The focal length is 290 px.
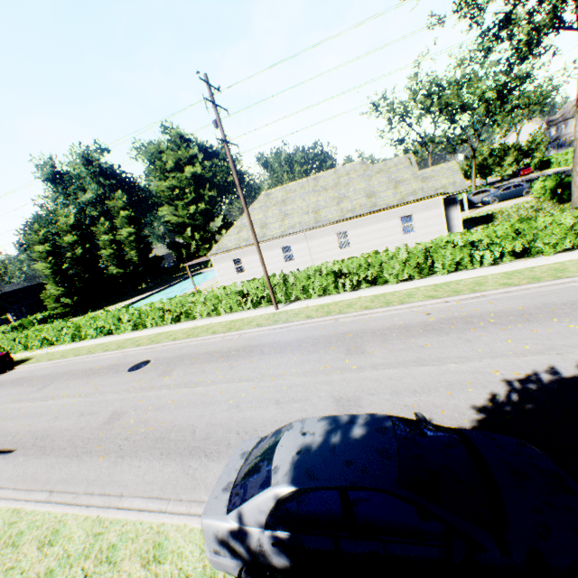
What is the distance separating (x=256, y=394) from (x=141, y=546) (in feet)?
14.1

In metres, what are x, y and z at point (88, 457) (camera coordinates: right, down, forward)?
(-5.66, 4.74, 8.14)

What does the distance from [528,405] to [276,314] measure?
1112cm

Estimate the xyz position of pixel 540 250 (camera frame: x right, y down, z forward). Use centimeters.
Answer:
(1111, -170, 1277)

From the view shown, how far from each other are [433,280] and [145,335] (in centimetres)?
1734

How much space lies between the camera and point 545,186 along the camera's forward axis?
2508 centimetres

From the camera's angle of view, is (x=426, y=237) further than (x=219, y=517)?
Yes

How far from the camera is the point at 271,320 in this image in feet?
48.5

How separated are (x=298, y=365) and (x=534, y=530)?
719 cm

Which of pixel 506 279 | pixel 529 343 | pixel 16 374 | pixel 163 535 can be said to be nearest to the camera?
pixel 163 535

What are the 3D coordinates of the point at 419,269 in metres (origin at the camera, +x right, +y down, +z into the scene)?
(6.46, -0.96, 14.30)

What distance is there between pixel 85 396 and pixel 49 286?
33303 millimetres

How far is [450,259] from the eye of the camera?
538 inches

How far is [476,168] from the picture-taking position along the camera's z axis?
4509 cm

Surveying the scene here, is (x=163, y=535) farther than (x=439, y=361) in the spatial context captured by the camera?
No

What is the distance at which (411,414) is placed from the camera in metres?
6.36

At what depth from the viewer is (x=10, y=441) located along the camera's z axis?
10.3 m

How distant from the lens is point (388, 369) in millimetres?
8133

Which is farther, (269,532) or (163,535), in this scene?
(163,535)

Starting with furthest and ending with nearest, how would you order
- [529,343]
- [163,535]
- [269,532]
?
[529,343], [163,535], [269,532]

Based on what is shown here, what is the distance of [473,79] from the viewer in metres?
32.8

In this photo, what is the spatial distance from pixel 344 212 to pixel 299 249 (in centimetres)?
489

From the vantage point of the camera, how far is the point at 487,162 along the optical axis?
44656 millimetres
